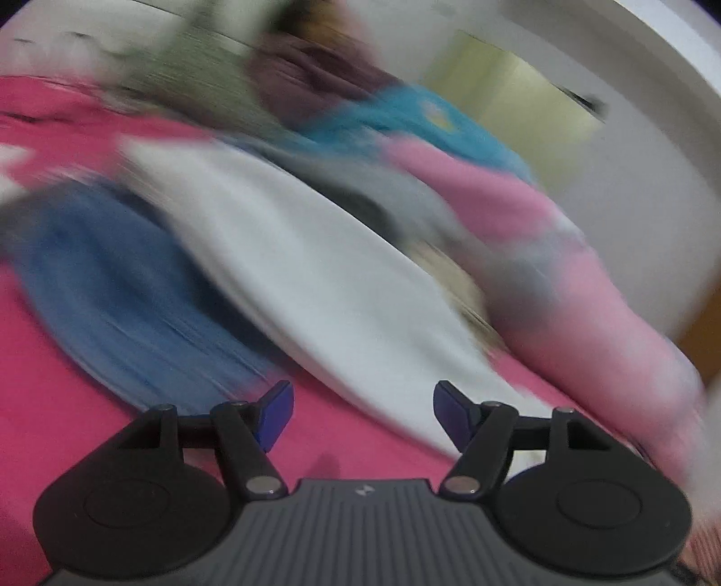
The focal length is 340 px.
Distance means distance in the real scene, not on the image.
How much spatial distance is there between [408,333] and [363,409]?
3.45 inches

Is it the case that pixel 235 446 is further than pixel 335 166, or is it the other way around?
pixel 335 166

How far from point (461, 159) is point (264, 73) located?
1.728 feet

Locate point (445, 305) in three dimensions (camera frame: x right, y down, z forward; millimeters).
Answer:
(82, -3, 323)

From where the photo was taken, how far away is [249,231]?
21.6cm

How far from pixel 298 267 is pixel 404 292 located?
0.103 meters

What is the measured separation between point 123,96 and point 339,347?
1.826ft

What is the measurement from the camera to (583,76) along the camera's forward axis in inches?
66.29

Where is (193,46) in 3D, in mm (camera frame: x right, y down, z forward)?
(-317, -495, 426)

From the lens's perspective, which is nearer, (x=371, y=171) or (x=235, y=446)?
(x=235, y=446)

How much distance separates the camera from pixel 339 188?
315 millimetres

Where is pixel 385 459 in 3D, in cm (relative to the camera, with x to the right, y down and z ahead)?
(1.6, 10.3, 21.3)

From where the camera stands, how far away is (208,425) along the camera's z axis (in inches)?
3.34

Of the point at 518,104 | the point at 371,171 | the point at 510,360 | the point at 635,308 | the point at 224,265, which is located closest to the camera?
the point at 224,265

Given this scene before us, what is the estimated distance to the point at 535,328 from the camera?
511 millimetres

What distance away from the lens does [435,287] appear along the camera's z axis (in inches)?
12.39

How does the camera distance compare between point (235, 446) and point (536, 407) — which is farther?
point (536, 407)

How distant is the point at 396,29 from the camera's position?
1217mm

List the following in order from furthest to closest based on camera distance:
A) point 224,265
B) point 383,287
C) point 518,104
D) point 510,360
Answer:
point 518,104 → point 510,360 → point 383,287 → point 224,265

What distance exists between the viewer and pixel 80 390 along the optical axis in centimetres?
11.4

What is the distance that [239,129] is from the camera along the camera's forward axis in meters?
0.552

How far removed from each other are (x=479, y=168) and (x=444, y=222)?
13.6cm

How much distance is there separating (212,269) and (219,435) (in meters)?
0.142
